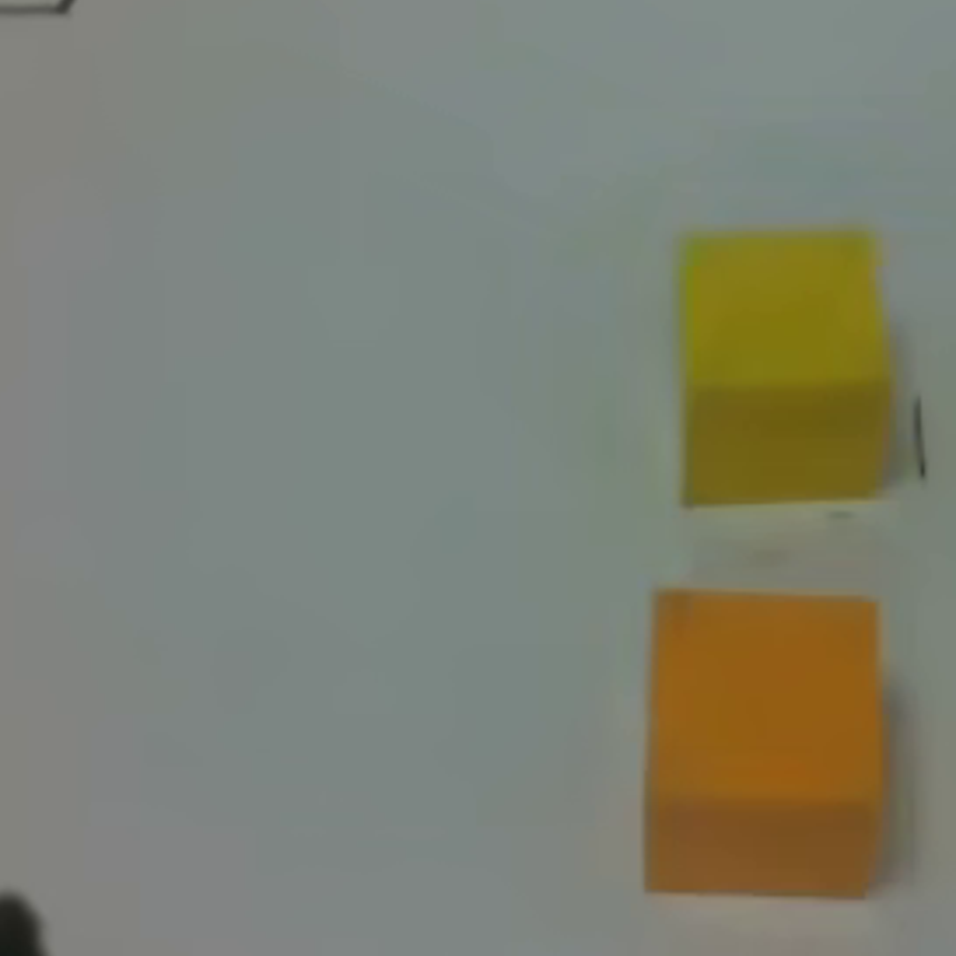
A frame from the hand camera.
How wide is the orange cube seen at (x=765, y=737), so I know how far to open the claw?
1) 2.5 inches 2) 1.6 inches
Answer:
2)
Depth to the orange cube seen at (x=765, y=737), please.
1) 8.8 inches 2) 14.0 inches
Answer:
2)
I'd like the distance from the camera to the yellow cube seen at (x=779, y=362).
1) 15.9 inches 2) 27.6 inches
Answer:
1)
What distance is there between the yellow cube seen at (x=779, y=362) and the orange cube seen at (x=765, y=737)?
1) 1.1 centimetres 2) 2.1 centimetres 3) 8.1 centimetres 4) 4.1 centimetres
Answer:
3)
